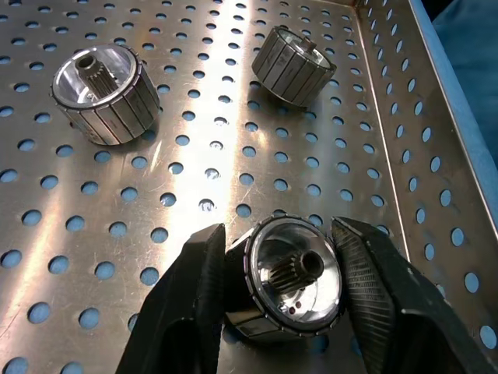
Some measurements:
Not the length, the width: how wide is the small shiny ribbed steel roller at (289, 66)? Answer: Around 0.04 m, I'd say.
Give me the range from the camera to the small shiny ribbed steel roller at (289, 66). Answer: 0.14 m.
